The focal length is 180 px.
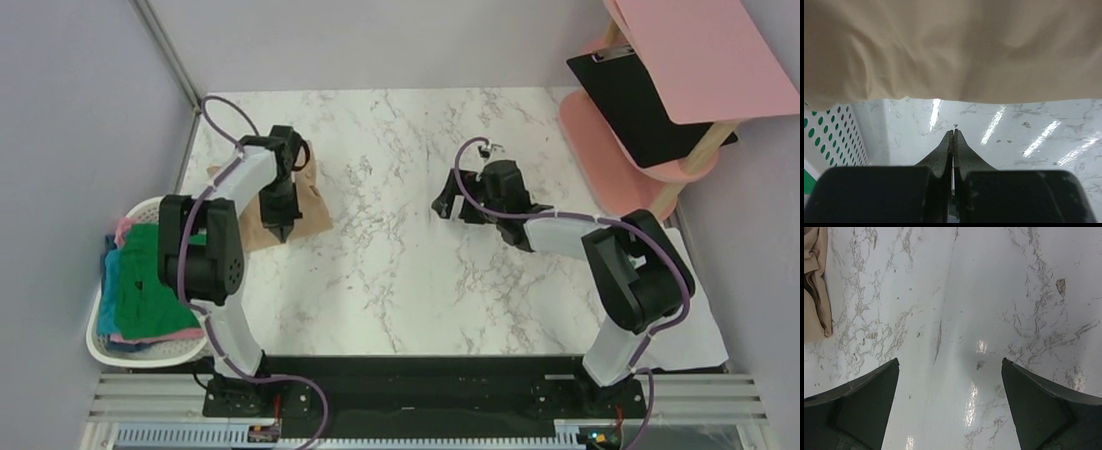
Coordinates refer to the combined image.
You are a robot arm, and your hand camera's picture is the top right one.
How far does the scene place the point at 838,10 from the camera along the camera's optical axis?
0.357 feet

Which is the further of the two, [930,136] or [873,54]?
[930,136]

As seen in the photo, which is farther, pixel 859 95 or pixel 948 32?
pixel 859 95

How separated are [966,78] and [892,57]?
2.19 inches

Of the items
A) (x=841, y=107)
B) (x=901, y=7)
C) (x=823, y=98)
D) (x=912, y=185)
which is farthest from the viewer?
(x=841, y=107)

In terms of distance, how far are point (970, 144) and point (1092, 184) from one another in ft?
0.582

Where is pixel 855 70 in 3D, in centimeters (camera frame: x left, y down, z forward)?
(7.3, -3.0, 13.2)

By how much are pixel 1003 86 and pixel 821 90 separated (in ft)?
0.409

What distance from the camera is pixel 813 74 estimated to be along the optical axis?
114mm

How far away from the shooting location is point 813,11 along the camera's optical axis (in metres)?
0.106

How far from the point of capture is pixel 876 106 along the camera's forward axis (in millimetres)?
206

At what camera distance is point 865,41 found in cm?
12.4

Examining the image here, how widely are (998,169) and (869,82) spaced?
20.2cm

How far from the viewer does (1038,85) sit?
128 millimetres

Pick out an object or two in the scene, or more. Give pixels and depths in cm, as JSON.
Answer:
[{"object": "tan t-shirt", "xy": [953, 46], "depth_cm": 11.8}]

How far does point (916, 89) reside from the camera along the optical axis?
14.0 centimetres

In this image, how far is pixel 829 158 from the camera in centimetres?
16.2

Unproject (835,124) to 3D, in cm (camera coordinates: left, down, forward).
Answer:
(11.0, 1.2, 16.6)
